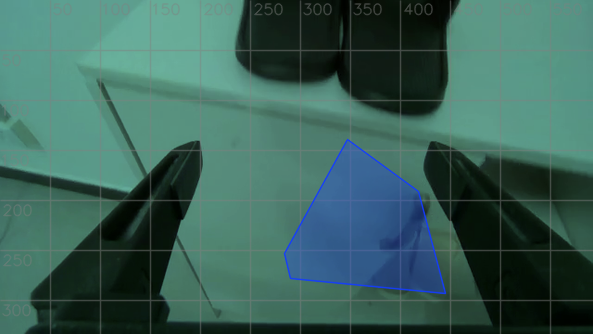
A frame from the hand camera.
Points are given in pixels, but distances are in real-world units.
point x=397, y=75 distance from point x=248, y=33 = 10.4 centimeters
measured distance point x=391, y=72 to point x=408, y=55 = 2.1 centimeters
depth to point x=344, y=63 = 19.7 centimeters
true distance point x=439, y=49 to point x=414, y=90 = 4.5 centimeters
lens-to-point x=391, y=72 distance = 19.2 centimeters
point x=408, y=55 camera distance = 20.0 centimeters
